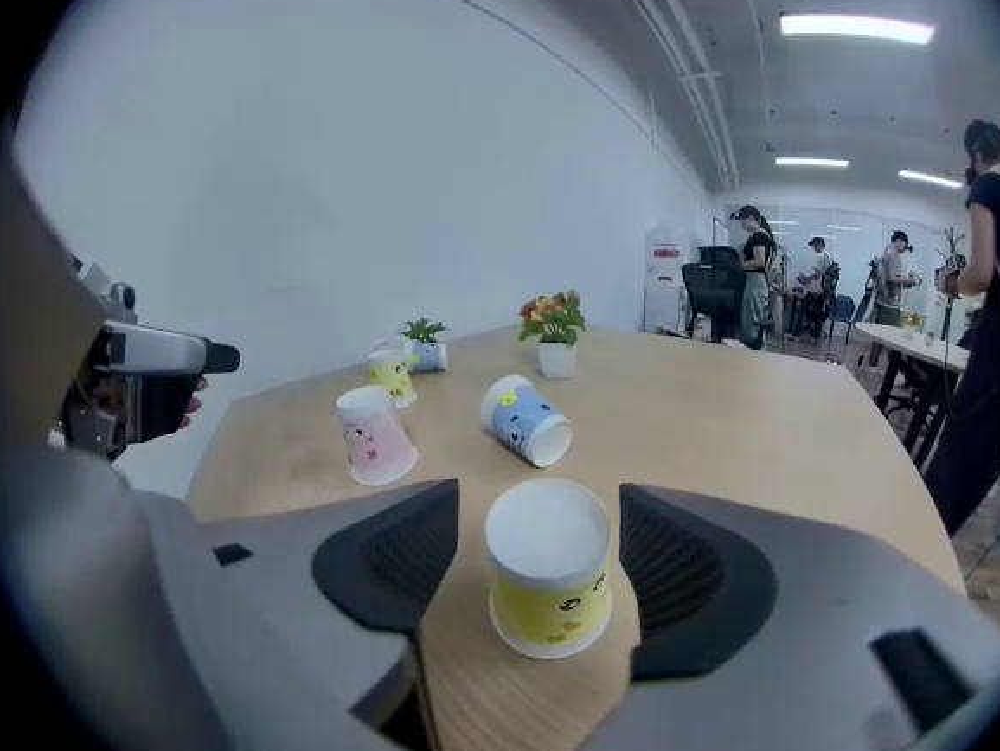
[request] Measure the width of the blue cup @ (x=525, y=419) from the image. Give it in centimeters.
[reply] 6.1 centimeters
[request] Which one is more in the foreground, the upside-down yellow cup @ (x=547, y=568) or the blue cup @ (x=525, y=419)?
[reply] The upside-down yellow cup
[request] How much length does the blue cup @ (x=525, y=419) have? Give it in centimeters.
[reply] 10.3 centimeters
